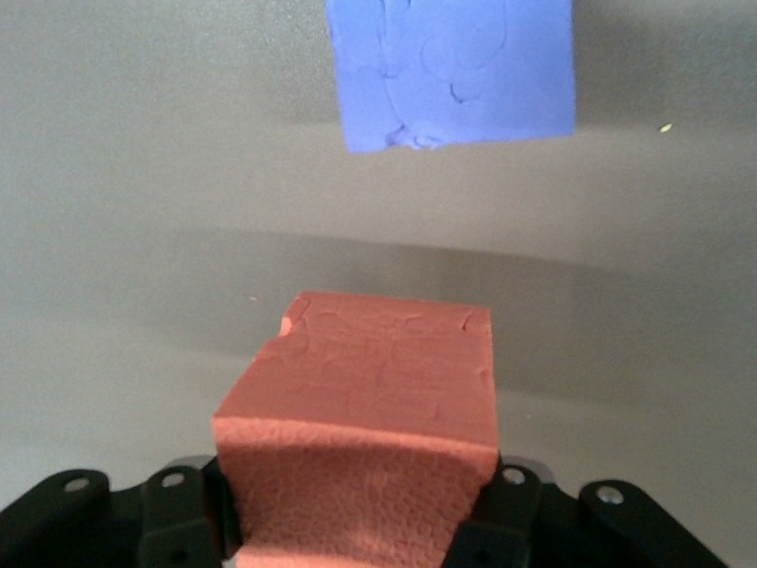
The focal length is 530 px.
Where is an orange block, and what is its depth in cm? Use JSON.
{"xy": [364, 426], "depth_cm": 10.9}
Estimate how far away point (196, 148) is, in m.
0.217
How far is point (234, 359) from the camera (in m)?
0.257
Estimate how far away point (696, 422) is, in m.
0.226
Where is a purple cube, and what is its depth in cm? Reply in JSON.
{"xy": [442, 30], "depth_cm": 13.2}
